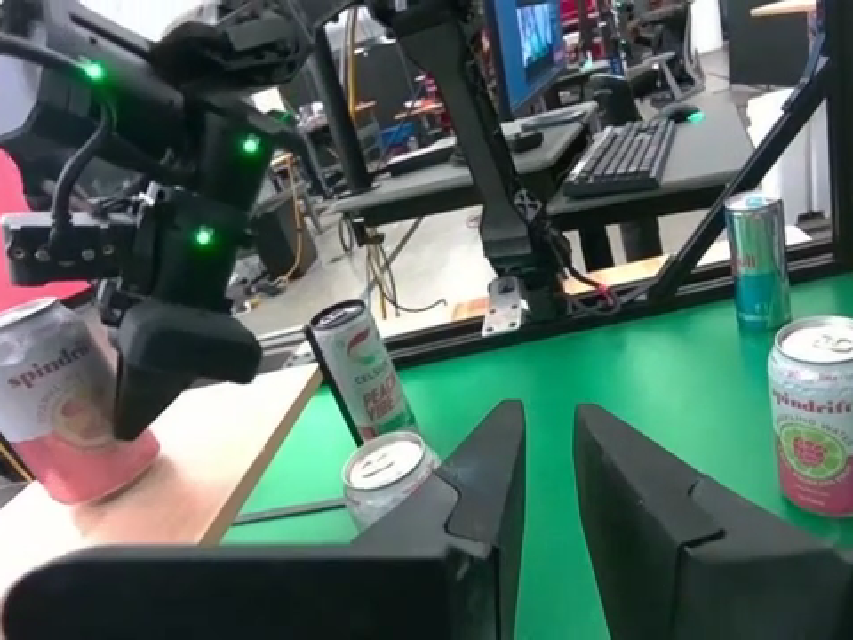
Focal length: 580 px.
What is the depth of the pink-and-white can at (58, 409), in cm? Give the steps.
Physical size: about 12.9 cm
Opposite edges: (2, 313), (109, 497)
Size in the image = sqrt((109 - 2)^2 + (497 - 313)^2) = 213 px
Distance from the camera = focal length * physical size / size in the image = 580 * 12.9 / 213 = 35.1 cm
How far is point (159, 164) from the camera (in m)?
0.305
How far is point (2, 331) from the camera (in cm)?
32.3
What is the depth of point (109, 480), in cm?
36.5
